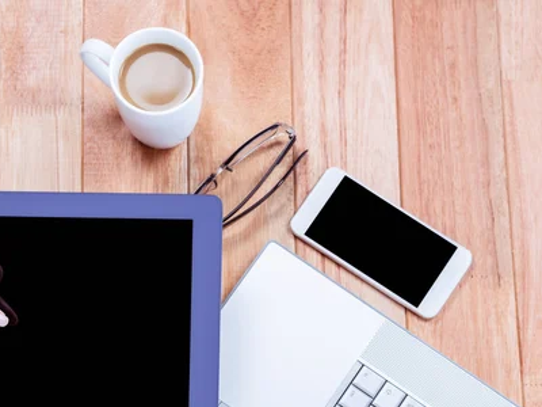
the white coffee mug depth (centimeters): 85.1
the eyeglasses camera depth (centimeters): 93.5
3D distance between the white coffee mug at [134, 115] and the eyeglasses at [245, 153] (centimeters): 12.2
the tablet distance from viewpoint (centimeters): 82.4
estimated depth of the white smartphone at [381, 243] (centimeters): 91.3
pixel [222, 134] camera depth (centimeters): 93.6
